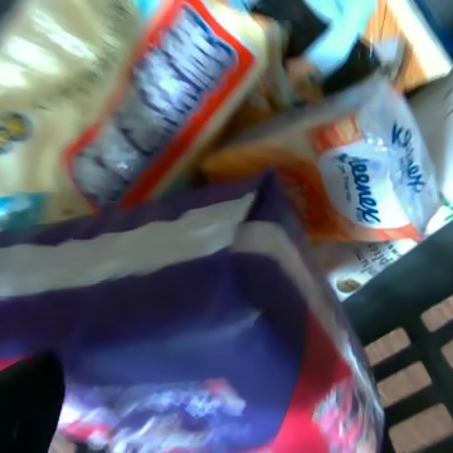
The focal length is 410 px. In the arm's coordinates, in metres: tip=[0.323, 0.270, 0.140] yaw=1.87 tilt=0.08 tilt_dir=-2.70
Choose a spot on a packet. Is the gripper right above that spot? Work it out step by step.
Packet: at (345, 151)
Going straight down, the gripper lands at: (251, 372)
Offset right in the image ≈ 0.028 m
Offset up in the image ≈ 0.042 m
Image right, in the arm's axes = (cos(yaw), sin(yaw)) = (cos(1.87), sin(1.87)) = (-0.295, 0.956)
Image up, in the arm's axes = (-sin(yaw), cos(yaw)) = (-0.956, -0.295)
Move = offset right × image right + offset up × image up = 0.028 × (-0.295, 0.956) + 0.042 × (-0.956, -0.295) = (-0.048, 0.014) m
New position = tip + move = (0.323, 0.270) + (-0.048, 0.014) = (0.275, 0.284) m
Length of the move = √((-0.048)² + 0.014²) = 0.050 m
Lined up (within 0.02 m)? 0.050 ≥ 0.02, so no
